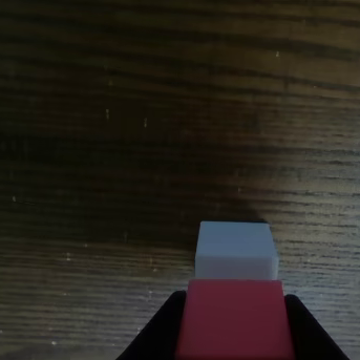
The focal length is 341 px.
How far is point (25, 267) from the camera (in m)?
0.133
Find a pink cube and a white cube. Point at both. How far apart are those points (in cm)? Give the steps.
Pink cube: at (233, 338), depth ≈ 7.4 cm
White cube: at (237, 250), depth ≈ 11.3 cm
Difference across the image ≈ 1.3 cm
Depth difference = 11.3 − 7.4 = 3.9 cm
Distance = √(difference across the image² + depth difference²) = √(1.3² + 3.9²) = 4.1 cm
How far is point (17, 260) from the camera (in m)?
0.132
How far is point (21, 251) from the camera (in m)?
0.131
